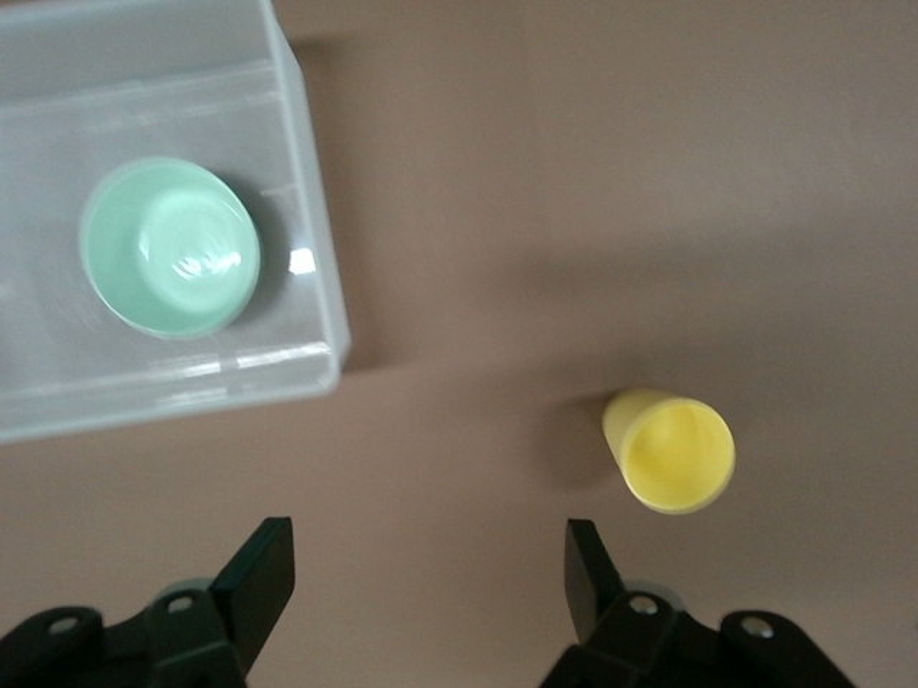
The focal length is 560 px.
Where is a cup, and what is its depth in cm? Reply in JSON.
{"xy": [667, 452], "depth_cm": 43.4}
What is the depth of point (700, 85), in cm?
40.9
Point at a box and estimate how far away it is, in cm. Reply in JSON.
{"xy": [317, 244], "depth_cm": 36.4}
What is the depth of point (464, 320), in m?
0.432
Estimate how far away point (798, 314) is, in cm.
43.7
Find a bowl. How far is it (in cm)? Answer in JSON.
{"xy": [171, 247], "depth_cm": 41.8}
